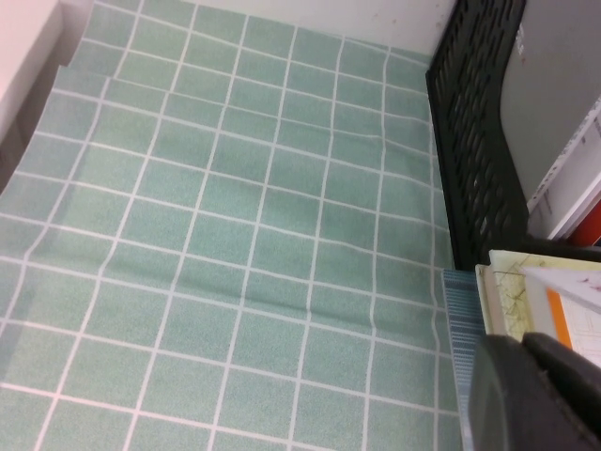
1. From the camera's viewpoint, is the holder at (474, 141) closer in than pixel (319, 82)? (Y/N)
Y.
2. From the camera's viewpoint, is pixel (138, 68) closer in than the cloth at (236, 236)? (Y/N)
N.
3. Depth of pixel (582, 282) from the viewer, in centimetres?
33.2 cm.
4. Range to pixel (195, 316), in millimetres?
397 mm.
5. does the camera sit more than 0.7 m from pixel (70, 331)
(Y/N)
N.
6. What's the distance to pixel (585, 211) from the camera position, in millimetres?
372 mm.
